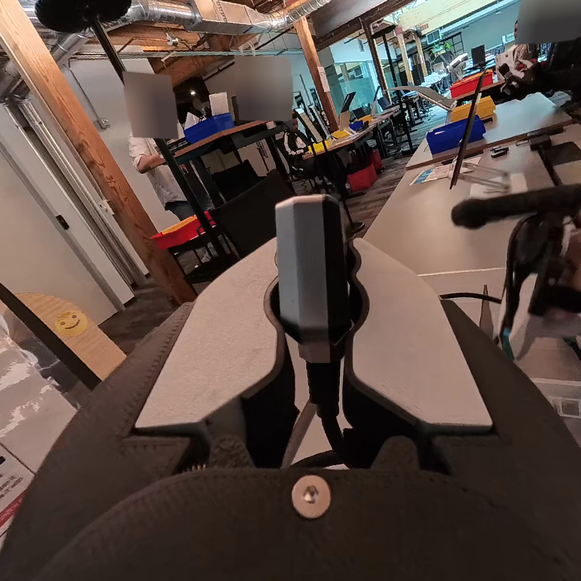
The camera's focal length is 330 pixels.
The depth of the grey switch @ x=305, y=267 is 8.3 cm.
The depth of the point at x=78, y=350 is 33.2 cm.
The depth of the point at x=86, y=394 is 32.3 cm.
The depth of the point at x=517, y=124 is 158.3 cm.
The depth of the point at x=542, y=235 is 30.4 cm.
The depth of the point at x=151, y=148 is 262.8 cm.
